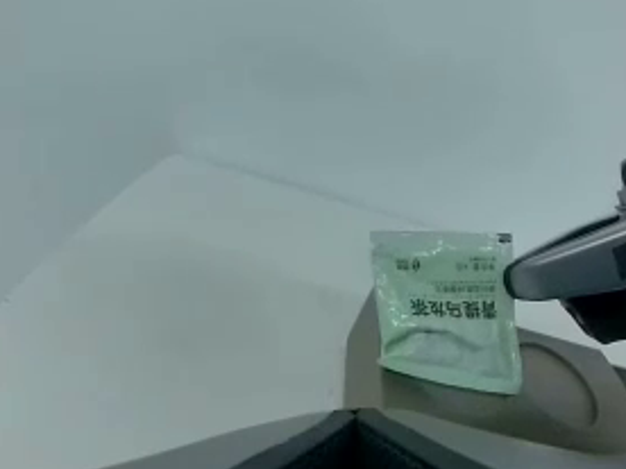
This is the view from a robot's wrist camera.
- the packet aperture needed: 7.9 cm
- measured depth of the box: 22.7 cm
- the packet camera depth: 18.7 cm
